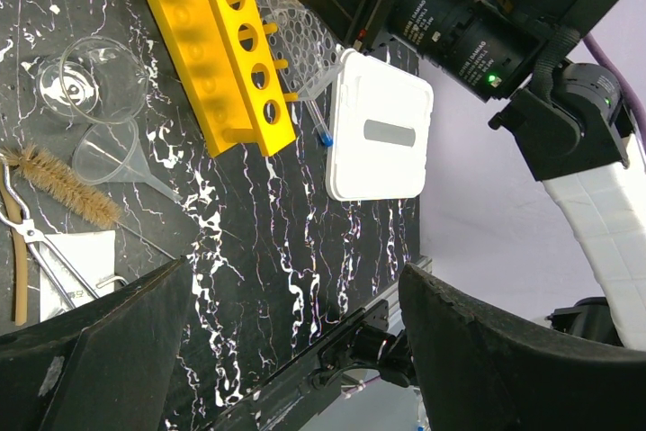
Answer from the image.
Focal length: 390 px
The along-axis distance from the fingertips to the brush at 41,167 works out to 0.128 meters.
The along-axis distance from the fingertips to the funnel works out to 0.170 meters.
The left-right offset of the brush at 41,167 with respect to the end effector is 0.186 meters to the left.
